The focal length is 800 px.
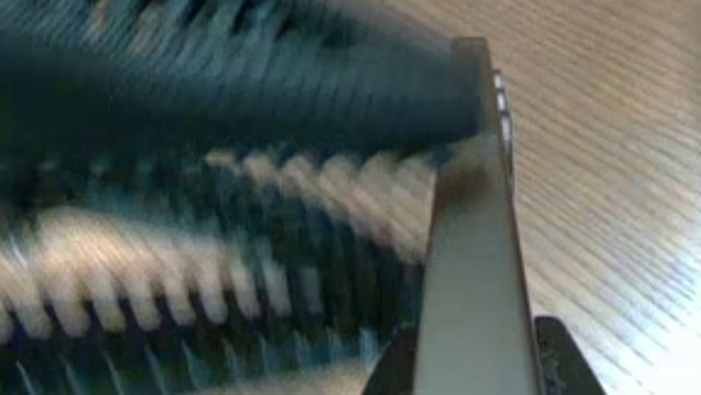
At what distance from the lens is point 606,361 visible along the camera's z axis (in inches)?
10.45

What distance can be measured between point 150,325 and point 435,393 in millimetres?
38

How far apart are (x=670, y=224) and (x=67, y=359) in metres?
0.20

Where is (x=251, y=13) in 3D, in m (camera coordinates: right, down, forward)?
(-0.010, -0.020, 0.085)

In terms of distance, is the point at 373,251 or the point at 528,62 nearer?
the point at 373,251

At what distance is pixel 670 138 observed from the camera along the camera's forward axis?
24.4 cm

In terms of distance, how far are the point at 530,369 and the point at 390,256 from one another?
3.6 centimetres

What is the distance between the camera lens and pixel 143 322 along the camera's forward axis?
3.87 inches

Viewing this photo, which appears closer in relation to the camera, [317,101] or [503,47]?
[317,101]

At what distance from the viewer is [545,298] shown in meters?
0.28

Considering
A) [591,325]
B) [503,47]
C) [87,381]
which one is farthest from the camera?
[503,47]

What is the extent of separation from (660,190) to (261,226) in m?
0.18

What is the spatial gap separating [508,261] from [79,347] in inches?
1.92

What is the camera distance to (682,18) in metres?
0.24

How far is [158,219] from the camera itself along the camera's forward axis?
0.382 ft

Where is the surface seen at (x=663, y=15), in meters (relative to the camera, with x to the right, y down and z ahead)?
(0.102, -0.058, 0.244)

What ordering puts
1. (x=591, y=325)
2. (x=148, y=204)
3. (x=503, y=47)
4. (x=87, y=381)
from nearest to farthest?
1. (x=87, y=381)
2. (x=148, y=204)
3. (x=591, y=325)
4. (x=503, y=47)

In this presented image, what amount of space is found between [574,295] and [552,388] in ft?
0.67

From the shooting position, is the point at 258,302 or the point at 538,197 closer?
the point at 258,302

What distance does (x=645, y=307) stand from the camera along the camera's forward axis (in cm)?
25.4

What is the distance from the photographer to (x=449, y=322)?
0.08 metres

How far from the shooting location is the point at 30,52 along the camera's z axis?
6.7 cm

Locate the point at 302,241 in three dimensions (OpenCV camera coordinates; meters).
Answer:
(-0.006, 0.006, 0.111)
